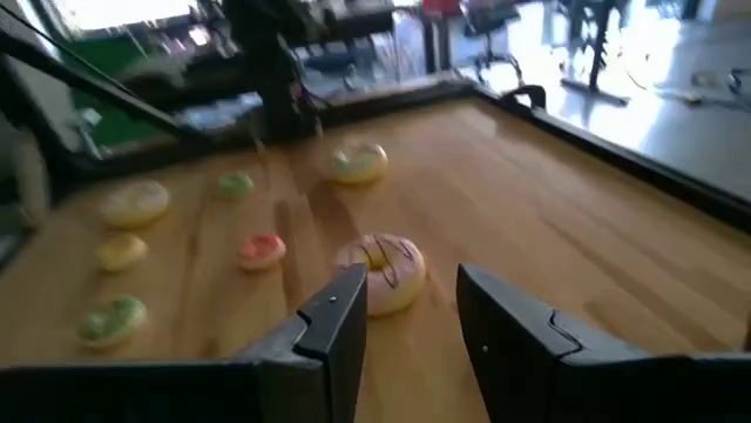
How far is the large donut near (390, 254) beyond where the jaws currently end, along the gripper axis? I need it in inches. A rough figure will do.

Looks like 7 in.

